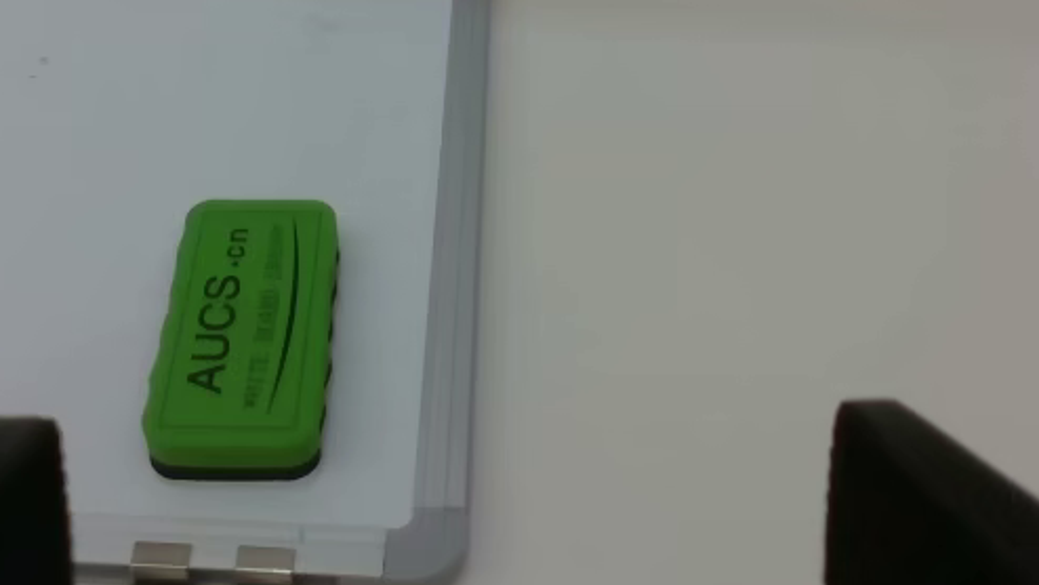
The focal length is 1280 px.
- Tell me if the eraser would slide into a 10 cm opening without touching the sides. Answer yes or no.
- Yes
